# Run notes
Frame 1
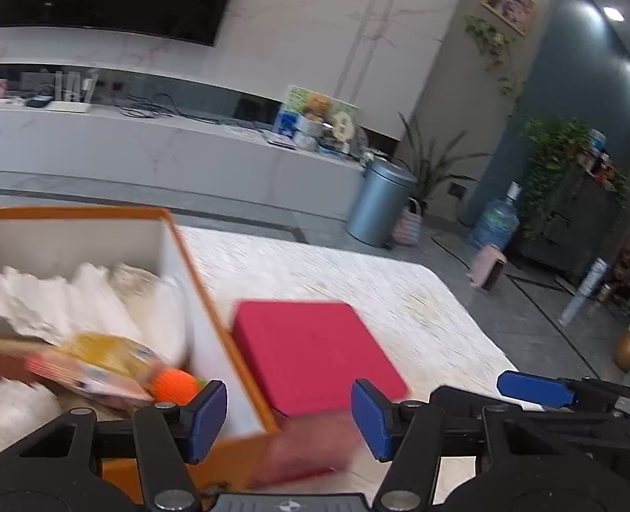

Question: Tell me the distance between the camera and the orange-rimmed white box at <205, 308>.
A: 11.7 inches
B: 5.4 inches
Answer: A

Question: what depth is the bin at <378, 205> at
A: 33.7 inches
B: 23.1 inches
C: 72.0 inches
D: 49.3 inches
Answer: C

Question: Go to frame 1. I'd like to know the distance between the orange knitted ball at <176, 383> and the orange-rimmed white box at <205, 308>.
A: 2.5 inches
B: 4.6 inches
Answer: A

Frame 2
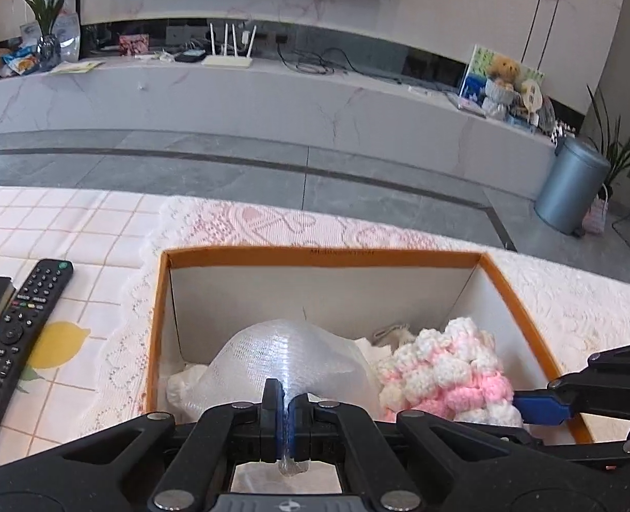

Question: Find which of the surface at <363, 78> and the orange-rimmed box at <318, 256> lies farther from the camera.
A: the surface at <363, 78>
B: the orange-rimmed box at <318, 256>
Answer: A

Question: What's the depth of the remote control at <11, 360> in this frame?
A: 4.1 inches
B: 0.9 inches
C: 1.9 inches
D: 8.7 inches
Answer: D

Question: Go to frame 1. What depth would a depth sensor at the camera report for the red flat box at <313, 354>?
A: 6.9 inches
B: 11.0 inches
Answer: B

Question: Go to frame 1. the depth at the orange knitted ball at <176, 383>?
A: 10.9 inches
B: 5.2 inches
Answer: A

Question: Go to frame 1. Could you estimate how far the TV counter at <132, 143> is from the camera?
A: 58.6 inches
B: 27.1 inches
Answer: A

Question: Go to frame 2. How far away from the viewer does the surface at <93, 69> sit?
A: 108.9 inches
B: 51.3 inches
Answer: B

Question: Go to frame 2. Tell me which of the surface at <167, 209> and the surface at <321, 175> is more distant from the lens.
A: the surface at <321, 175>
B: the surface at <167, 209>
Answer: A

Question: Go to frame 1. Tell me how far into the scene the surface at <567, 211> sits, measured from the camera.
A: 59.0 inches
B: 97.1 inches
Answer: B

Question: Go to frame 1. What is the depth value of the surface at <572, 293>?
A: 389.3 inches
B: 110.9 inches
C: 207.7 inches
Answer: B

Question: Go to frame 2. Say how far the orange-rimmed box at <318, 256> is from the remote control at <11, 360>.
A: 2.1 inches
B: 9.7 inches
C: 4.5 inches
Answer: B

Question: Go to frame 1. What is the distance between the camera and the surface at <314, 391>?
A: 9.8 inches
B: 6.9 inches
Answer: A

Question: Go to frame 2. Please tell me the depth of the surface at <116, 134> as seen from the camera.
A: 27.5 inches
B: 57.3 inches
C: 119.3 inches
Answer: B

